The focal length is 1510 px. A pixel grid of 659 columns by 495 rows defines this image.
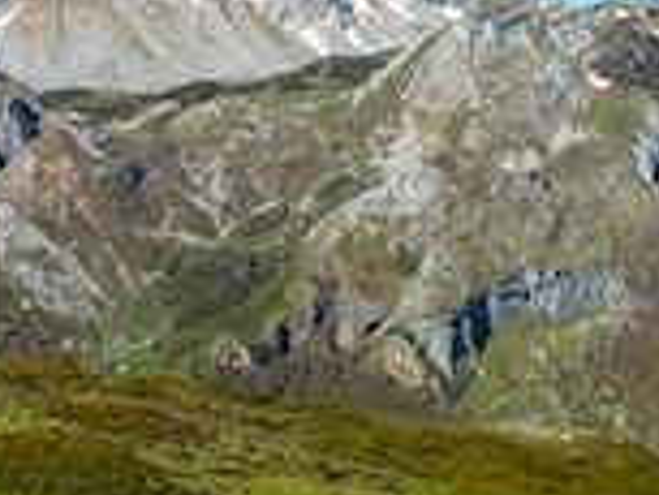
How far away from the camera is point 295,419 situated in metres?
78.7

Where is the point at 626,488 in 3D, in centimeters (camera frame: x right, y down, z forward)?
(1142, 926, 5922)

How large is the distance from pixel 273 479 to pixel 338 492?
7.91ft

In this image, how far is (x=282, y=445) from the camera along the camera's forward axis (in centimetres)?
6326

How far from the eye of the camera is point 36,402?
212ft

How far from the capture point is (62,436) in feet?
144

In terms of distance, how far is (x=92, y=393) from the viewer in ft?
247

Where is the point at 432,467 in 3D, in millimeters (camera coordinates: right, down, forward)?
(4128, 8818, 61656)

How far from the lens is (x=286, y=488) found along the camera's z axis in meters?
48.1

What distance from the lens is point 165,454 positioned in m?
52.2

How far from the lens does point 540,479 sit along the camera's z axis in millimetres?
60602

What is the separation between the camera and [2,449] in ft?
138

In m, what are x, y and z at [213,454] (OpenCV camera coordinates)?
(-4.24, 7.44, 55.01)
